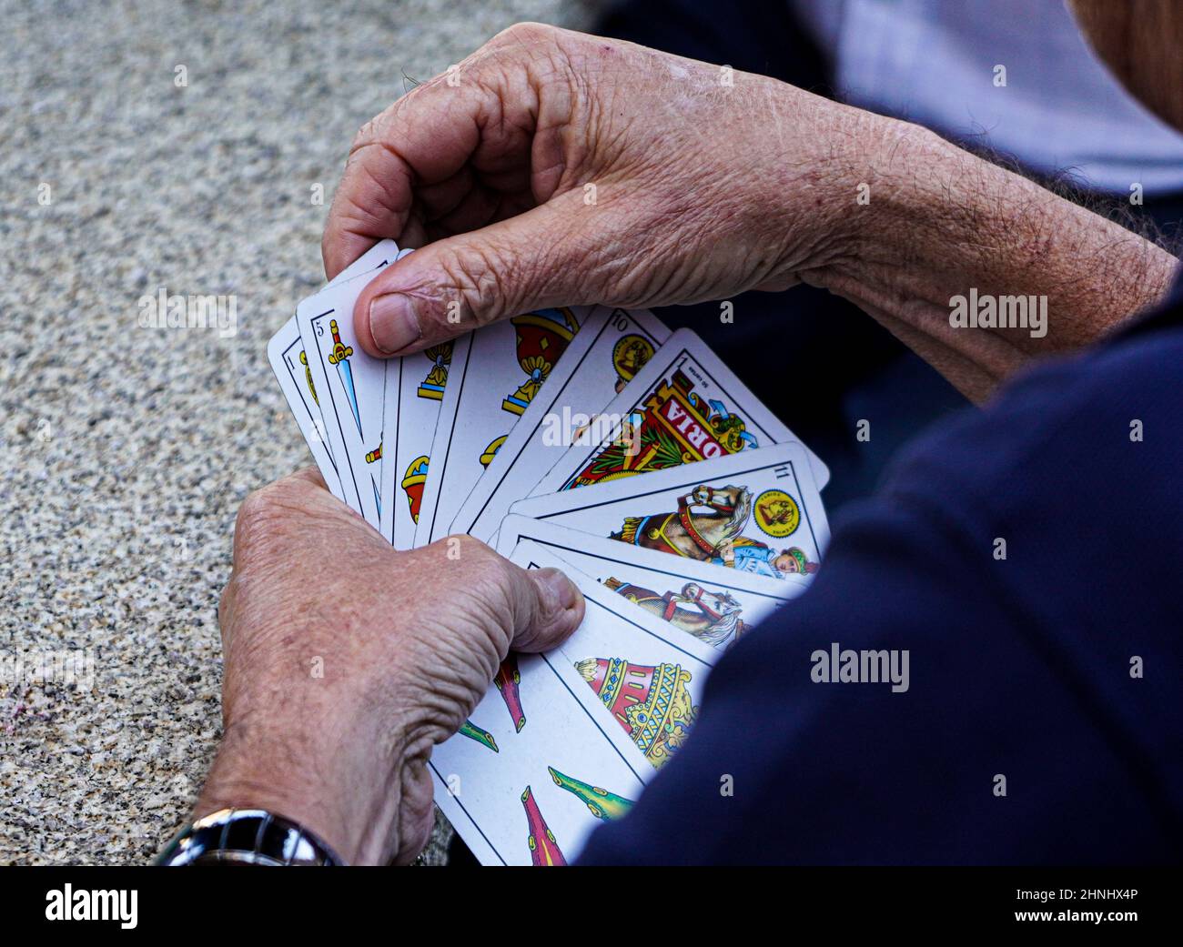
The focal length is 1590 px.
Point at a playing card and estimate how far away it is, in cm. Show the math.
Location: (706, 511)
Edges: (510, 508), (824, 513)
Apparent size = √((824 - 510)² + (513 - 508)²) = 314 px
True size ≈ 9.5 cm
Depth = focal length × true size / apparent size = 1590 × 9.5 / 314 = 48.1 cm
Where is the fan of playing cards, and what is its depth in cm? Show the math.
Location: (571, 509)
Edges: (387, 240), (675, 746)
Apparent size = √((675 - 387)² + (746 - 240)²) = 582 px
True size ≈ 17.0 cm
Depth = focal length × true size / apparent size = 1590 × 17.0 / 582 = 46.4 cm
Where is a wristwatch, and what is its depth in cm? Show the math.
Location: (247, 841)
Edges: (170, 841), (336, 853)
Apparent size = √((336 - 170)² + (853 - 841)²) = 166 px
True size ≈ 3.8 cm
Depth = focal length × true size / apparent size = 1590 × 3.8 / 166 = 36.4 cm
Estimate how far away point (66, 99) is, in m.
0.610
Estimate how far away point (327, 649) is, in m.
0.393
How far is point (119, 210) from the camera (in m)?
0.574
